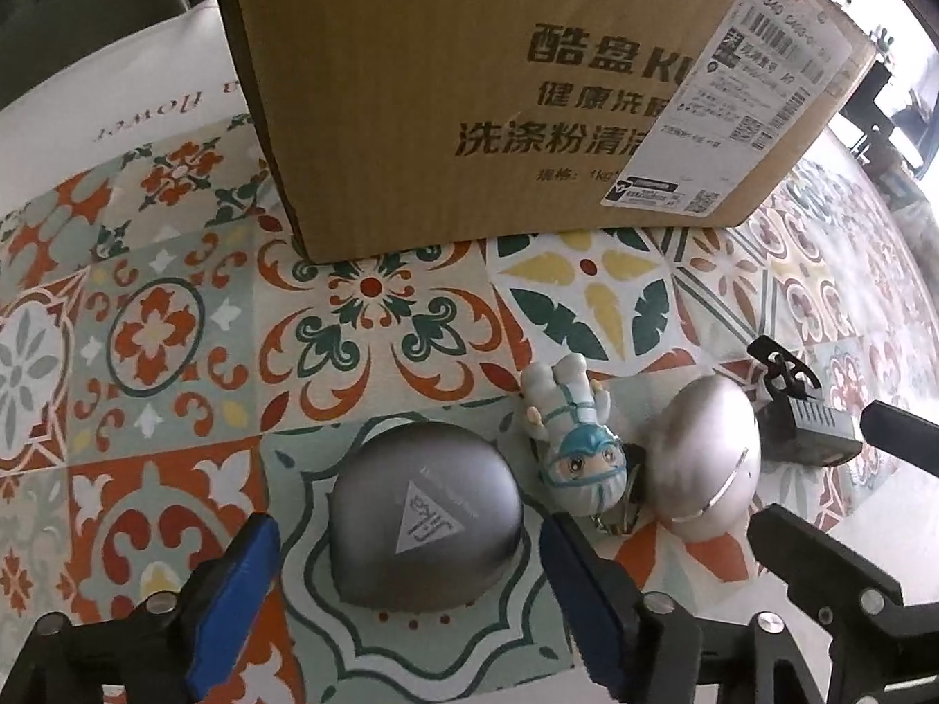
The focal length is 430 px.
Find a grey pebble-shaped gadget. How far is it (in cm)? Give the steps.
Position in the image: (427, 501)
Edges: (329, 517), (521, 517)
Size in the image = 521 - 329 = 192 px
Actual size ~ 5.3 cm
Depth = focal length * actual size / size in the image = 430 * 5.3 / 192 = 11.9 cm
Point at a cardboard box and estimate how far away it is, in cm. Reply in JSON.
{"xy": [435, 88], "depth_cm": 8.7}
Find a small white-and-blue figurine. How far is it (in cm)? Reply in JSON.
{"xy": [566, 408], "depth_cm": 12.8}
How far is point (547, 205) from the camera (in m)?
0.144
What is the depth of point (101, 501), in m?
0.133
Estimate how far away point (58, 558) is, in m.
0.125
